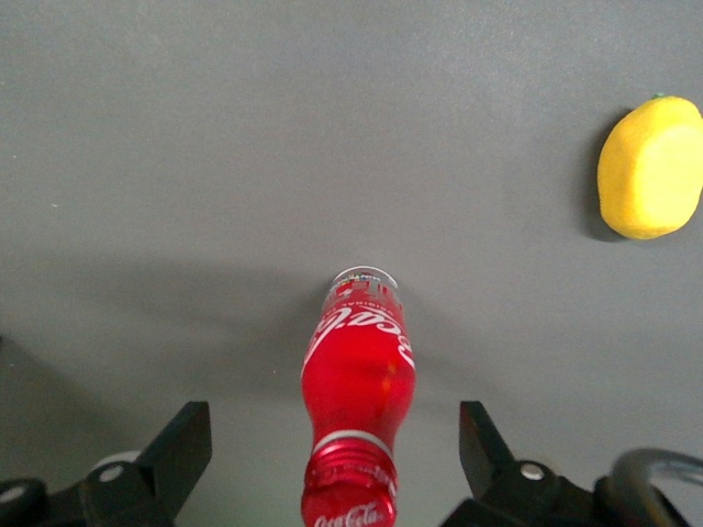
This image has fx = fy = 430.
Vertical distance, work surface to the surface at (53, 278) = 0.0 centimetres
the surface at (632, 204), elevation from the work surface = 3.3 centimetres
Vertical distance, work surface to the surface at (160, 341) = 0.0 centimetres
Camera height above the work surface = 28.4 centimetres
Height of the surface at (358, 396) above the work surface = 14.4 centimetres
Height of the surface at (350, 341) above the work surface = 11.9 centimetres
